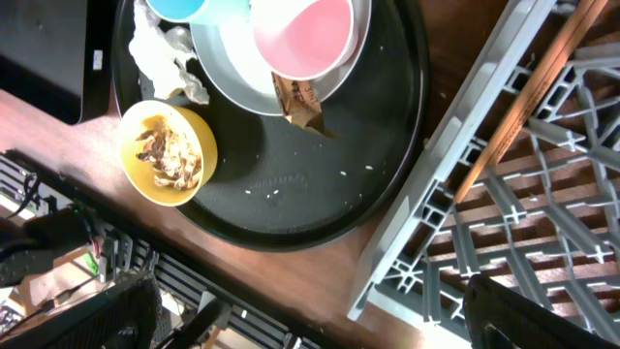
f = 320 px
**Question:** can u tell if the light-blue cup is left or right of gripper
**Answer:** The side of the gripper that the light-blue cup is on is the left.

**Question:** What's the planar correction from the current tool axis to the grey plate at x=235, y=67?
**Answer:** In the wrist camera view, aligning the jaws with the grey plate takes a move of 8.0 cm left and 3.4 cm up.

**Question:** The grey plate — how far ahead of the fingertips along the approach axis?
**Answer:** In the gripper's forward direction, the gap from the tips to the grey plate measures 28.6 cm.

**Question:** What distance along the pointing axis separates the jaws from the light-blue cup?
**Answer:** Depth-wise, along the approach, the light-blue cup lies in front of the fingers by 21.4 cm.

